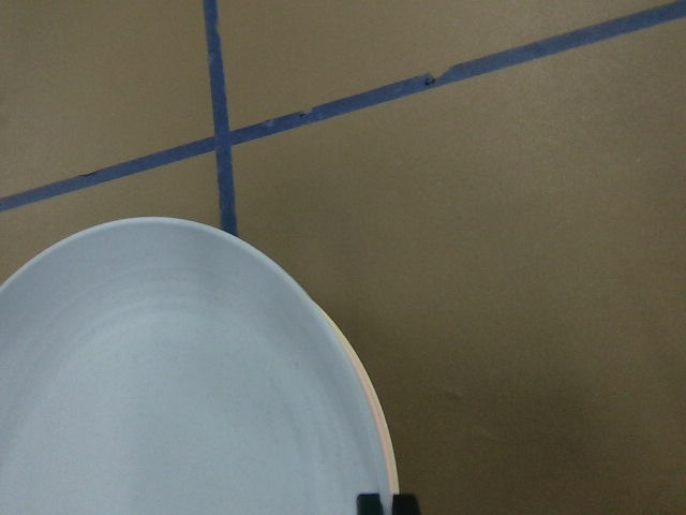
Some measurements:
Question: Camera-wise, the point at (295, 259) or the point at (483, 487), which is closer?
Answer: the point at (483, 487)

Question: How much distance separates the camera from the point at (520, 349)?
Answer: 22.5 cm

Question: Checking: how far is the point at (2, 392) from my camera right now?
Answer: 22.5 cm

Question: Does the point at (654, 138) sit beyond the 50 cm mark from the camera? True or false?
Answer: false

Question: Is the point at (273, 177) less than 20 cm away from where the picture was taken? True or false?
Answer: false

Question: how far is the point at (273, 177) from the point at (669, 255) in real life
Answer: 19.9 cm

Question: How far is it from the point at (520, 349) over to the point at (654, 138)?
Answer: 11.8 cm

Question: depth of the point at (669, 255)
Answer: 21.9 cm

